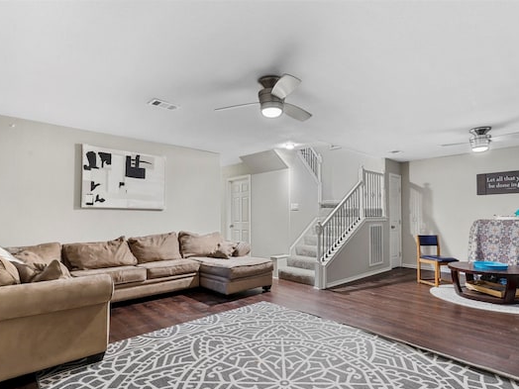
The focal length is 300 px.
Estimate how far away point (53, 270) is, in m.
2.266
